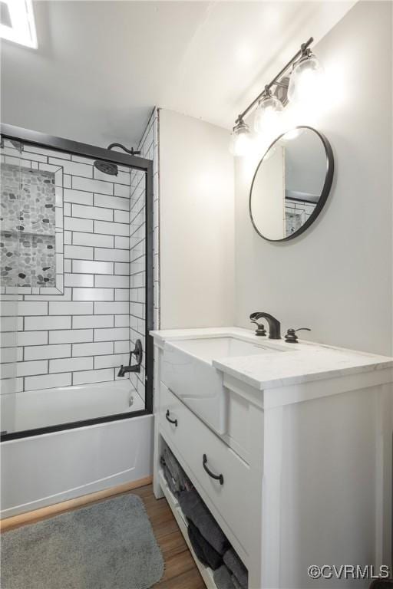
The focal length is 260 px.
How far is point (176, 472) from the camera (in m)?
1.23
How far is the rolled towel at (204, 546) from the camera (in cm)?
91.7
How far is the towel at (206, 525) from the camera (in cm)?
96.0
